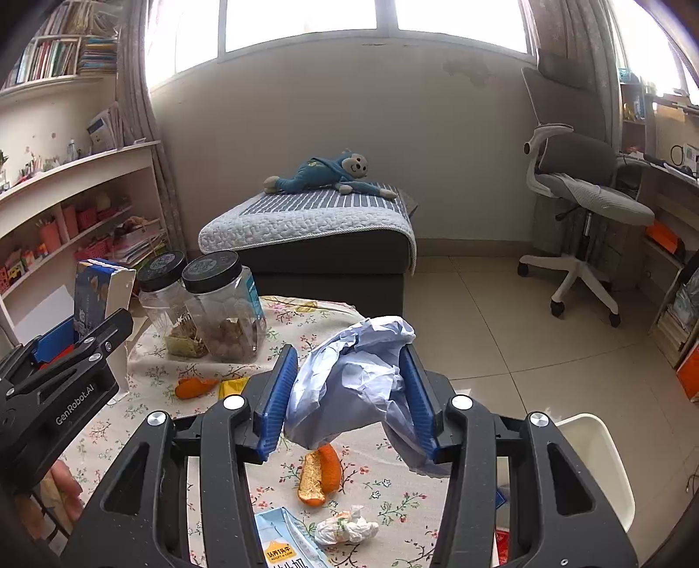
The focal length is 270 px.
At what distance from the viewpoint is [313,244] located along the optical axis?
1.974 feet

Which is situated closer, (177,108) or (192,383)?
(192,383)

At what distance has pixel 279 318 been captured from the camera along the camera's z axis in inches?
18.67

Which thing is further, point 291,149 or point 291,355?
point 291,149

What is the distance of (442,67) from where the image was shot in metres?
0.825

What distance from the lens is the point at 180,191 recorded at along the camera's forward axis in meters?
1.152

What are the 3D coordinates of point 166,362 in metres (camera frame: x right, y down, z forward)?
(-0.309, 0.131, 0.366)

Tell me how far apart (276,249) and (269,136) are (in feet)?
2.395

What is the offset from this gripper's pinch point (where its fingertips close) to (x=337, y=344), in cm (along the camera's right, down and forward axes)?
(-0.6, -1.3, -2.5)

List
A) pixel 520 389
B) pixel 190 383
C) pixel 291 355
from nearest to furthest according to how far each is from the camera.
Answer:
pixel 291 355
pixel 190 383
pixel 520 389

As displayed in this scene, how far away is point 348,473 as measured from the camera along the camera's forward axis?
0.792ft

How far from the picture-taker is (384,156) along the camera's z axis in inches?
41.90

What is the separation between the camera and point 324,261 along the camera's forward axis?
0.627 m

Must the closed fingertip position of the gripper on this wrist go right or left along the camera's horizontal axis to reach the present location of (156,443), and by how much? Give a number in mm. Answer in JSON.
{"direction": "left", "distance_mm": 53}

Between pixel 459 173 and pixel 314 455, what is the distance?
3.937 feet

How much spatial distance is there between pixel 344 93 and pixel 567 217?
118.8 cm

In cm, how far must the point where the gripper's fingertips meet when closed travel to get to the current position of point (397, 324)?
3.4

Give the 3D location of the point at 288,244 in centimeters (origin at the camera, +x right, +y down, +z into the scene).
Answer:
(-14.2, -9.4, 60.8)

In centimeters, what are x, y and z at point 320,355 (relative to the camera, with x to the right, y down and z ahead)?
(-1.1, 2.7, 10.2)

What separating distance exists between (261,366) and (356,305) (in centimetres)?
36.2

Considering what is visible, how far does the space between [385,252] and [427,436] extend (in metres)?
0.550

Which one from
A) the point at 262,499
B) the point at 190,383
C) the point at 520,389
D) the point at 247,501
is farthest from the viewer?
the point at 520,389

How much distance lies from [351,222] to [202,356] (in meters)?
0.411

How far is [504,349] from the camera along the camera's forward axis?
2.332ft

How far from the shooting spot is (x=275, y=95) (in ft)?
3.046

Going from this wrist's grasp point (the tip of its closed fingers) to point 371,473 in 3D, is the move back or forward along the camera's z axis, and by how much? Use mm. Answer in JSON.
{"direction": "forward", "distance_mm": 110}
